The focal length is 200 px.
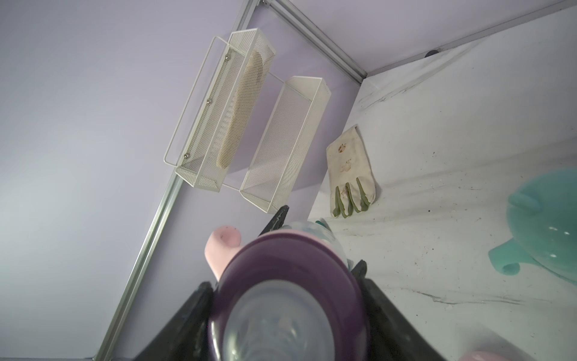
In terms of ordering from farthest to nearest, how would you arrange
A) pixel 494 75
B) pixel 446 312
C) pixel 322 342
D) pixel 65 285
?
pixel 65 285, pixel 494 75, pixel 446 312, pixel 322 342

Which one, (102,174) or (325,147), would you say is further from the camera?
(325,147)

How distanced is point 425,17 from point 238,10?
43.8 cm

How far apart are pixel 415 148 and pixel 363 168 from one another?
0.399 ft

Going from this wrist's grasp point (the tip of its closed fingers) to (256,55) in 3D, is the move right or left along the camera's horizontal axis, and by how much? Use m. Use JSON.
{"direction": "left", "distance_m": 0.059}

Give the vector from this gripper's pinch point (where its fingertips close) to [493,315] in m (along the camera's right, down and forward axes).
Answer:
(0.258, 0.110, 0.154)

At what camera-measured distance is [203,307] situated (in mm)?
84

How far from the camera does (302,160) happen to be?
0.511 meters

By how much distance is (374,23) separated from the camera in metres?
0.496

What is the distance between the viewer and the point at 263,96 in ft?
1.845

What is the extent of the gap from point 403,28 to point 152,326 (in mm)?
968

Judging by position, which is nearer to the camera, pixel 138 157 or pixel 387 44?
pixel 138 157

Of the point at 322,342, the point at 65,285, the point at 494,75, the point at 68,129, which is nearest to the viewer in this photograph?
the point at 322,342

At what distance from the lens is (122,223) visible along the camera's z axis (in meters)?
0.499

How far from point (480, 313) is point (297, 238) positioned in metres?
0.335

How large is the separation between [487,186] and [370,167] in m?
0.223

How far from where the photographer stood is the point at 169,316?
57.7 cm

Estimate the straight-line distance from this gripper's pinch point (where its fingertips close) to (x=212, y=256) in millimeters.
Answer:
69

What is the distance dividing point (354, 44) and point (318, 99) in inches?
9.87

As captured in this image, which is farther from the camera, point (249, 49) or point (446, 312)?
point (249, 49)

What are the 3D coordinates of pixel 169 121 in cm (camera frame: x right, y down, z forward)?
(-28.6, -12.5, 50.2)

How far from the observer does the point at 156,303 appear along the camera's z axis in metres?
0.557

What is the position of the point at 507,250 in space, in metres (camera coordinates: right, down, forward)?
(0.205, 0.064, 0.186)

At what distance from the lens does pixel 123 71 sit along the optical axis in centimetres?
45.5

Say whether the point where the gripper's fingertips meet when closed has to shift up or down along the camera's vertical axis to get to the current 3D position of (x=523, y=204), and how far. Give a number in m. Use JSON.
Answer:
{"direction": "up", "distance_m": 0.033}

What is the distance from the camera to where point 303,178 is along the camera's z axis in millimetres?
666

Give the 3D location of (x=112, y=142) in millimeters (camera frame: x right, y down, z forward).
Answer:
(-399, -73, 467)
